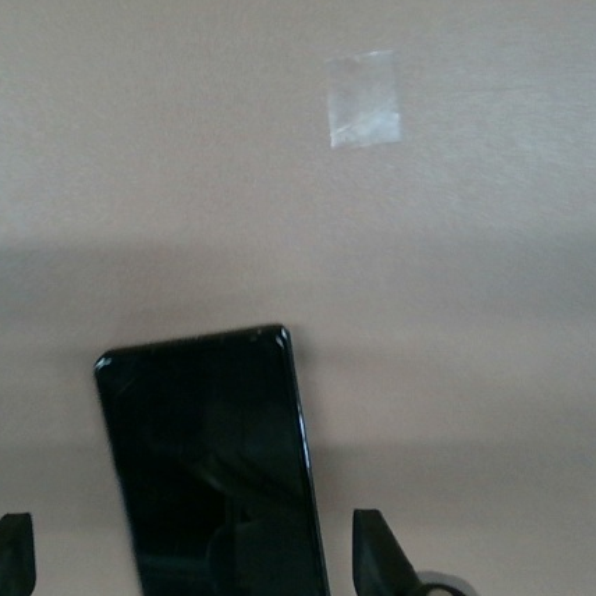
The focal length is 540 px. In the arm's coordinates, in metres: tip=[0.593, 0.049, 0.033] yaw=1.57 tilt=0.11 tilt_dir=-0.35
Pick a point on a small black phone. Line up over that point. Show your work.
Small black phone: pixel (202, 410)
Going straight down, the gripper lands at: (204, 473)
Offset right in the image ≈ 0.000 m
Offset up in the image ≈ 0.024 m
Image right, in the arm's axes = (cos(yaw), sin(yaw)) = (cos(1.57), sin(1.57)) = (0.001, 1.000)
Image up, in the arm's axes = (-sin(yaw), cos(yaw)) = (-1.000, 0.001)
Move = offset right * image right + offset up * image up = 0.000 * (0.001, 1.000) + 0.024 * (-1.000, 0.001) = (-0.024, 0.000) m
Goal = tip + move = (0.593, 0.049) + (-0.024, 0.000) = (0.569, 0.049) m
Distance to move = sqrt((-0.024)^2 + 0.000^2) = 0.024 m
Lined up to begin with (within 0.02 m)? 0.024 >= 0.02, so no
